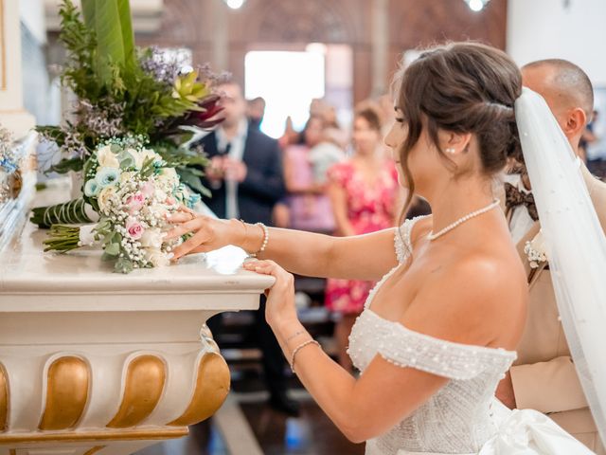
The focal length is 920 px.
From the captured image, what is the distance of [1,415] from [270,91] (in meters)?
9.66

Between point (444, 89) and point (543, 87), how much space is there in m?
0.77

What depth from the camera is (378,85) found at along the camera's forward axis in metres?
11.5

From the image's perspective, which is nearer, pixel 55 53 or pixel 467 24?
pixel 55 53

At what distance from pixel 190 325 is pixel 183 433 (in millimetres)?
263

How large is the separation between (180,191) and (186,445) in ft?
9.75

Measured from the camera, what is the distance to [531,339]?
2.45 m

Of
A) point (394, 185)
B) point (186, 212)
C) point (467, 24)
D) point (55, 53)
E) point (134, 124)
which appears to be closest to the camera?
point (186, 212)

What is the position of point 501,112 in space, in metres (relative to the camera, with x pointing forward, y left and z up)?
(1.87, -0.40, 0.23)

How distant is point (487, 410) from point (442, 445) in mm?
127

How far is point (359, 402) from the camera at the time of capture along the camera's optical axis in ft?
5.89

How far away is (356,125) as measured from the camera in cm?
571

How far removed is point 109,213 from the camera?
6.46 ft

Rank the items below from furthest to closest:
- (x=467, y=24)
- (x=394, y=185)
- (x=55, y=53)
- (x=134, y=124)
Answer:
1. (x=467, y=24)
2. (x=55, y=53)
3. (x=394, y=185)
4. (x=134, y=124)

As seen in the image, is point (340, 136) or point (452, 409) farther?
point (340, 136)

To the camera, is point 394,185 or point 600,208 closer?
point 600,208

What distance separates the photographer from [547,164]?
2033 millimetres

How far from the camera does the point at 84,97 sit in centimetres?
276

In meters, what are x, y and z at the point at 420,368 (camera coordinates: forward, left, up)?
(1.75, -0.22, -0.27)

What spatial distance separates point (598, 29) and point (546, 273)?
9.08 meters

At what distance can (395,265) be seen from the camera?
7.98ft

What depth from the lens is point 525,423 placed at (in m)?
2.13

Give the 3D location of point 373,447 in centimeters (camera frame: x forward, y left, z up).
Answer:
(214, -16, -51)
